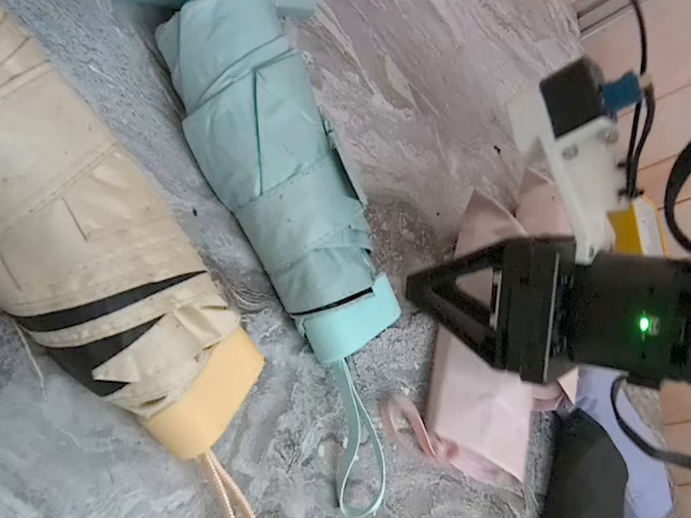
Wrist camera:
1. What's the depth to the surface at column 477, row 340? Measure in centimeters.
Approx. 33.5 centimeters.
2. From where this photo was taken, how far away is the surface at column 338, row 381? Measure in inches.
Approx. 12.1 inches.
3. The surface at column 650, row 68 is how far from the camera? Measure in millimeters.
Approx. 784 millimeters.
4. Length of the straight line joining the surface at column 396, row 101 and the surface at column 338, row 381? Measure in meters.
Approx. 0.196 meters.
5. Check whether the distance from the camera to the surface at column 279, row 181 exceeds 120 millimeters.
Yes.
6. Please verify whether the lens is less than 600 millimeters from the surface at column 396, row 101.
Yes.
